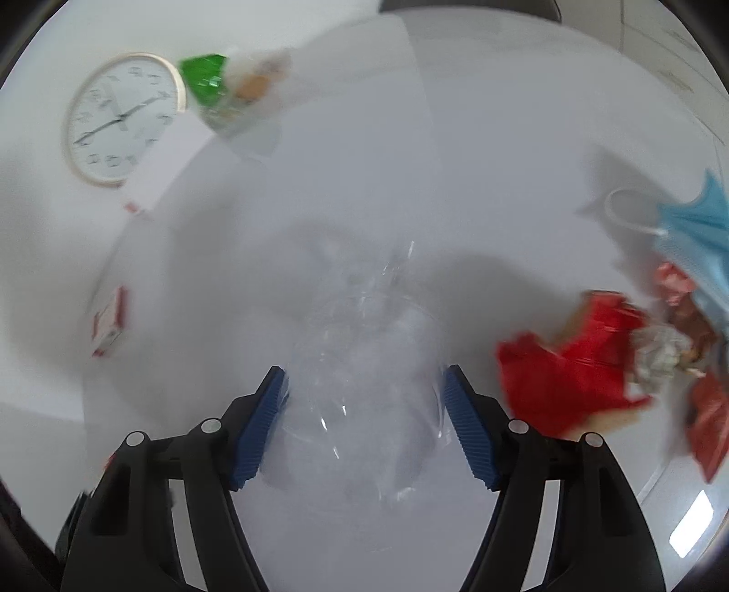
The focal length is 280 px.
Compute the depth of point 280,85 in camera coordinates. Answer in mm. About 373 millimeters
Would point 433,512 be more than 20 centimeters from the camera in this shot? No
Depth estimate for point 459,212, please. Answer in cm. About 18.1 centimeters
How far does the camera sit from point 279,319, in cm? About 20.4 centimeters
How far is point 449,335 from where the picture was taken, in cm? About 15.9 centimeters
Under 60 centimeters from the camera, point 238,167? Yes
